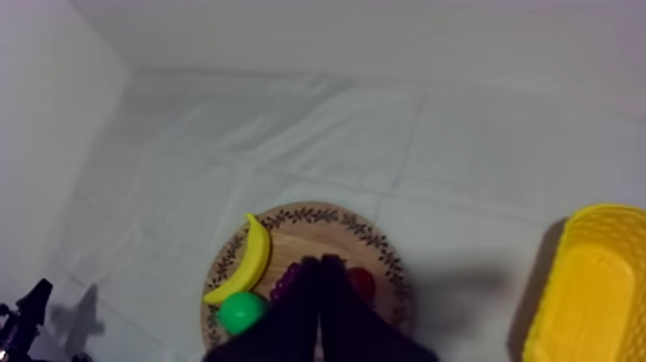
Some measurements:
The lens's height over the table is 48.2 cm.
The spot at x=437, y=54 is 5.9 cm above the table.
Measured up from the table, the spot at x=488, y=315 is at 0.0 cm.
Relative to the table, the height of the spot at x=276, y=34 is 9.3 cm.
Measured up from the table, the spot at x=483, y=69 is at 3.7 cm.
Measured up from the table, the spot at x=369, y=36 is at 8.7 cm.
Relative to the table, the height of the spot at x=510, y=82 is 2.0 cm.
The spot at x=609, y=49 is 11.5 cm above the table.
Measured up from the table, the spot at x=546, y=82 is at 3.1 cm.
